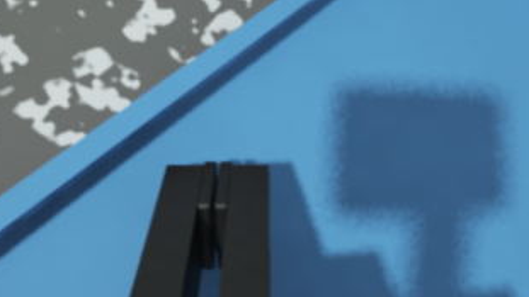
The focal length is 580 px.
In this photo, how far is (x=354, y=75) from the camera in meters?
0.157

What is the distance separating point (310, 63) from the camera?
15.2 centimetres

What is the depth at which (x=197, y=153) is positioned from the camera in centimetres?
13.0

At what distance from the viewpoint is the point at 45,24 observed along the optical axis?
0.126 m

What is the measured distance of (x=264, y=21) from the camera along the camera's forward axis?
13.5 centimetres

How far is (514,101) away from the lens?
0.602 ft

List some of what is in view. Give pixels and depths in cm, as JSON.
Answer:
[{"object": "tray", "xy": [404, 208], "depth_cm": 15.2}]

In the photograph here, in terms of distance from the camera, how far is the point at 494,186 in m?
0.169

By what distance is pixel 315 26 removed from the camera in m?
0.156
